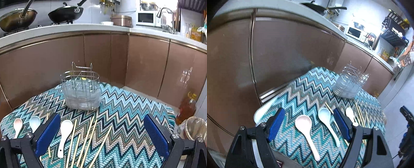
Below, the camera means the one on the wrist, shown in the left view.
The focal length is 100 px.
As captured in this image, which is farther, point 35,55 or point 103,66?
point 103,66

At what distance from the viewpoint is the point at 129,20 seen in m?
1.285

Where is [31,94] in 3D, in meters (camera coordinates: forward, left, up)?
(0.484, 0.408, -0.057)

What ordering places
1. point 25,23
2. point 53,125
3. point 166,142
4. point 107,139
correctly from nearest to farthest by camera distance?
point 166,142, point 53,125, point 107,139, point 25,23

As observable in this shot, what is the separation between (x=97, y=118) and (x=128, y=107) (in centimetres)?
13.9

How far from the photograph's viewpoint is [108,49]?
0.858m

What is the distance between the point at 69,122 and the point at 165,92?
3.319 ft

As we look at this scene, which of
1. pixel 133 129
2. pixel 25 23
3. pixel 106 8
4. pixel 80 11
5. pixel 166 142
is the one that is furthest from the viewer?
pixel 106 8

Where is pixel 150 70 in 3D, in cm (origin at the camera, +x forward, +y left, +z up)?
(100.9, -49.6, 14.7)

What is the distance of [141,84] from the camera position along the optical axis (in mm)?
1153

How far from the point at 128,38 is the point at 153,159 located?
1106 mm

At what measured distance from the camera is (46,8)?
0.750 m

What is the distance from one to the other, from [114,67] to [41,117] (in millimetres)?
812

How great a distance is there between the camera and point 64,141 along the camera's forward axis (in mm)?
253

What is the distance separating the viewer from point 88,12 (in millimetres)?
1152

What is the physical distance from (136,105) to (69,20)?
2.720ft

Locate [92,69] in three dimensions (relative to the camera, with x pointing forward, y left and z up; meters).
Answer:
(0.794, 0.084, 0.114)

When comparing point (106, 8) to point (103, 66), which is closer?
point (103, 66)

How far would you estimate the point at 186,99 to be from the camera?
2.523 ft

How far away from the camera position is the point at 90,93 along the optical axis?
0.356 meters

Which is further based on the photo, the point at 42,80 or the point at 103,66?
the point at 103,66

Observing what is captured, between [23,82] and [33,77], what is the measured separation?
67 mm

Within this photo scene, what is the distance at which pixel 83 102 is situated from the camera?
37.0cm
